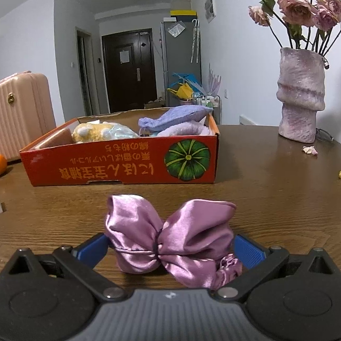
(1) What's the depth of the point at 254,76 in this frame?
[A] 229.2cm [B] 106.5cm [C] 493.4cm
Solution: [B] 106.5cm
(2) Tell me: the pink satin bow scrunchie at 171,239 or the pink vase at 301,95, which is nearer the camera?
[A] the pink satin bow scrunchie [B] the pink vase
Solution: [A] the pink satin bow scrunchie
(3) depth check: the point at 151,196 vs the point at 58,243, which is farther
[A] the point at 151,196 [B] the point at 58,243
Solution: [A] the point at 151,196
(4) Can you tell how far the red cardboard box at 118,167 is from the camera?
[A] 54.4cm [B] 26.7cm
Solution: [B] 26.7cm
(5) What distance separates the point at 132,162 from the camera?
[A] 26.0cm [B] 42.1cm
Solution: [A] 26.0cm
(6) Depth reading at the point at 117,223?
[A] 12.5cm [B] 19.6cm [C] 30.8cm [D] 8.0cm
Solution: [A] 12.5cm
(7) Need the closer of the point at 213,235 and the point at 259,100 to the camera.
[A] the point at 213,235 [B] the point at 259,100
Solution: [A] the point at 213,235
